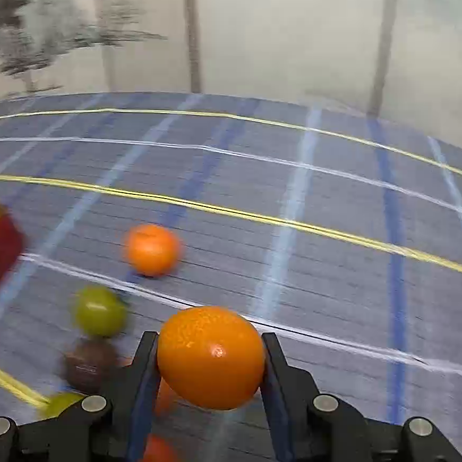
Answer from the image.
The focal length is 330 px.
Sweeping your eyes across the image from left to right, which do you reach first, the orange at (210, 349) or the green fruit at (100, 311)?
the green fruit
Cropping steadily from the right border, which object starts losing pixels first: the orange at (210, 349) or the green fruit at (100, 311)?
the orange
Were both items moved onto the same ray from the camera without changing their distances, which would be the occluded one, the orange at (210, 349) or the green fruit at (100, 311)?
the green fruit
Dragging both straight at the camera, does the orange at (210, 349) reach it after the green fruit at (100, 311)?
no
